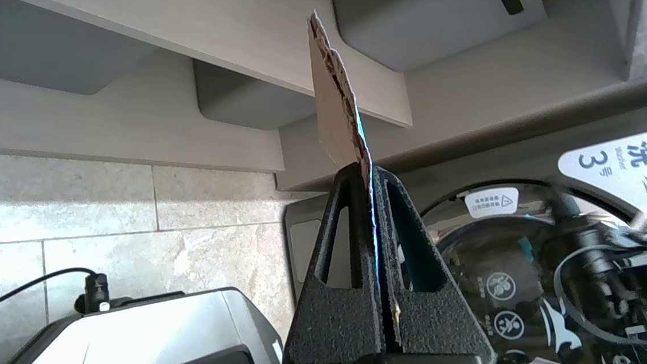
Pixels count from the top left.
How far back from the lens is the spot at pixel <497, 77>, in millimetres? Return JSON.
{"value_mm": 722}
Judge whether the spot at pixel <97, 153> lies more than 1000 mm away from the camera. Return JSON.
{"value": false}
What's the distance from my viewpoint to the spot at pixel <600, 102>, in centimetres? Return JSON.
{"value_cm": 58.8}
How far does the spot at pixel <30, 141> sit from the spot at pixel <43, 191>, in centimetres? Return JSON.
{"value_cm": 9.1}
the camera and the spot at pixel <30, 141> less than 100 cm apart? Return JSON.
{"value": true}
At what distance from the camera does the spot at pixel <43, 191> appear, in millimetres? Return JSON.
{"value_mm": 671}
